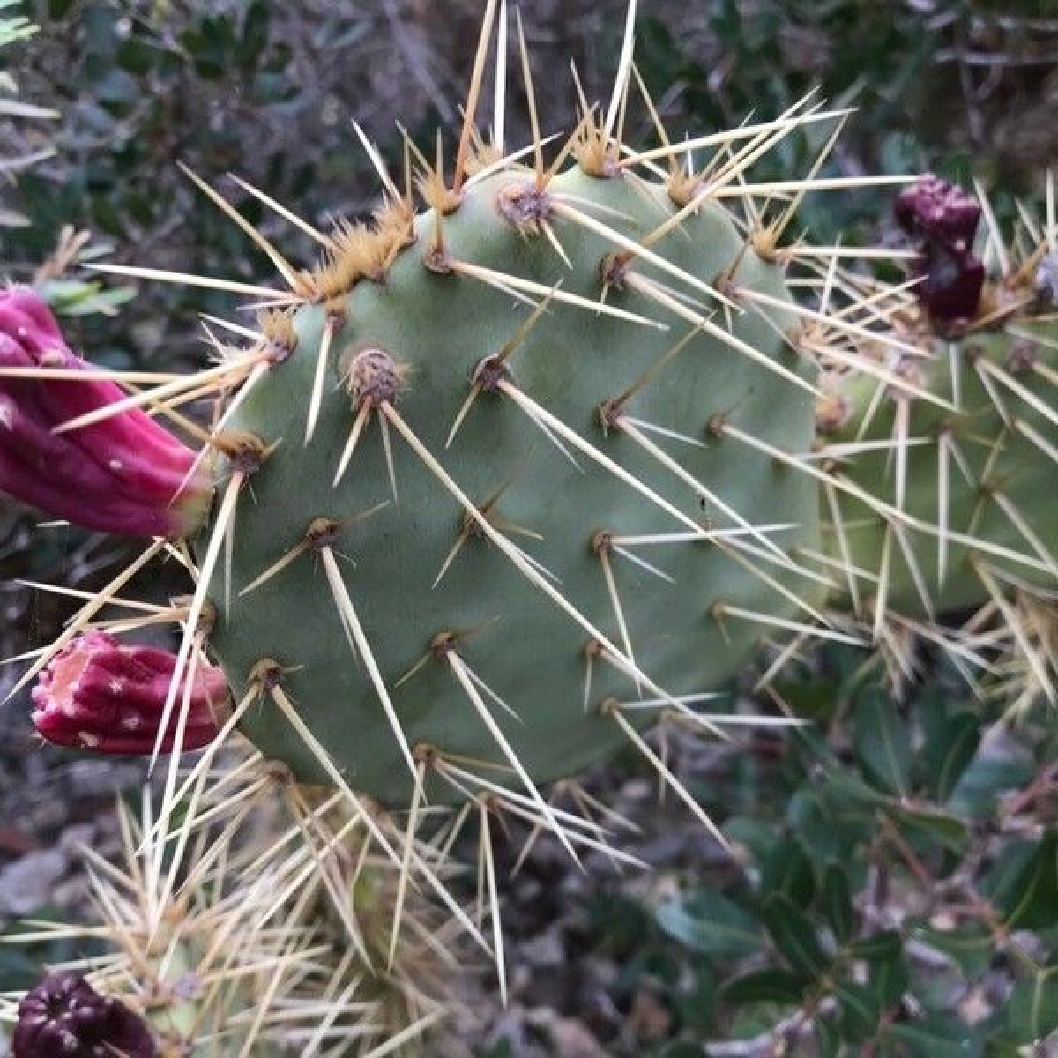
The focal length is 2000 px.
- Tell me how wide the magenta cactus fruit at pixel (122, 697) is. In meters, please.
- 0.023 m
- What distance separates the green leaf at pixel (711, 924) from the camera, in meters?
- 0.601 m
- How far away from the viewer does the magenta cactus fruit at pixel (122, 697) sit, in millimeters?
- 433 mm
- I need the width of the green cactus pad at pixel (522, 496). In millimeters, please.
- 127 mm
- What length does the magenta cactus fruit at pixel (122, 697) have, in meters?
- 0.042 m
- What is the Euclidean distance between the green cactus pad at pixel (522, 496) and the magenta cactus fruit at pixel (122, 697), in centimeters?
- 9.9 cm
